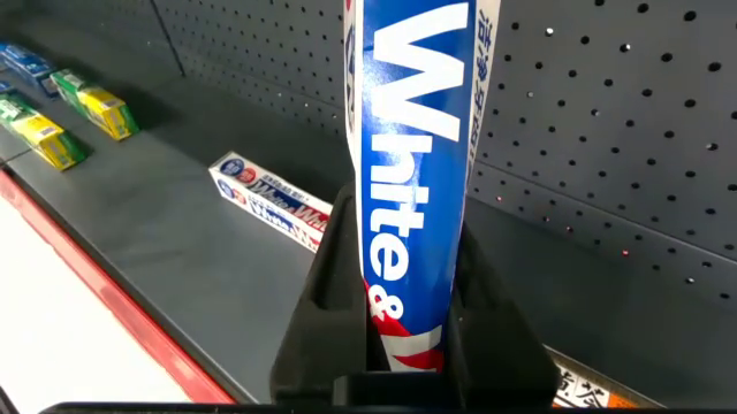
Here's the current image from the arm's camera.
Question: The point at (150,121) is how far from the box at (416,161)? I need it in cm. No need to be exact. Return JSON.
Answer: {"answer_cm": 57}

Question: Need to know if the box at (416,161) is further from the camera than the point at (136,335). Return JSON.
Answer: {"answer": false}

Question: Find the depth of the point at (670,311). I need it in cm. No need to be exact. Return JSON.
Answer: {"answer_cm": 30}

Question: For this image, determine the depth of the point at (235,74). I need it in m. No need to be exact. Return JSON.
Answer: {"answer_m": 0.52}

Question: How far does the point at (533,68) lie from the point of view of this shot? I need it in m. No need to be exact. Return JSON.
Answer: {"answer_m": 0.28}

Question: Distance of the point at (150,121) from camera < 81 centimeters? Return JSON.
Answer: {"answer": true}

